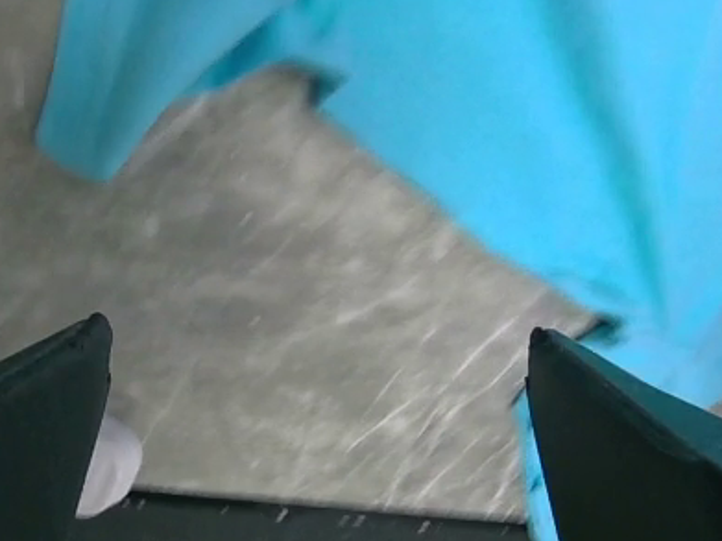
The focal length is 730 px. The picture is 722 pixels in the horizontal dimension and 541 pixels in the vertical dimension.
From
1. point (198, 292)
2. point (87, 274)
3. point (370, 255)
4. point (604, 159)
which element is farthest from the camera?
point (604, 159)

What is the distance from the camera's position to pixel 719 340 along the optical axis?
1.661ft

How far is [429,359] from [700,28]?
0.669ft

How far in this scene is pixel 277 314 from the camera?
28.6 cm

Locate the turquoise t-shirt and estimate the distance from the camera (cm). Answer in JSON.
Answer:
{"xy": [551, 28], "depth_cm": 29.2}

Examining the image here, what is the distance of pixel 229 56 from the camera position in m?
0.225

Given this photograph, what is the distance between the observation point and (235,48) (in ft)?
0.739

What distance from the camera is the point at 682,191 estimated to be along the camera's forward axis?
0.397 m

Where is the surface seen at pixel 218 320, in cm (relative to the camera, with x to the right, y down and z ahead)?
(-5.3, 1.9, 27.1)

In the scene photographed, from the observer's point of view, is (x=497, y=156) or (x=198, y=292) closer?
(x=198, y=292)

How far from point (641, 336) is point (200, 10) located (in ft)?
1.119

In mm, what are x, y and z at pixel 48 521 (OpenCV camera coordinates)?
(-52, 42, 119)

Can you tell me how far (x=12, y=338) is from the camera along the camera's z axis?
0.231m

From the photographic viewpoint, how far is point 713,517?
2.93 inches

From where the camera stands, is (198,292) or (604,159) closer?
(198,292)

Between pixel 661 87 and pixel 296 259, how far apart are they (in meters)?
0.202

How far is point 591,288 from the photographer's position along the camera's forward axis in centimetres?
39.1

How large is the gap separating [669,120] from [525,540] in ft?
0.931
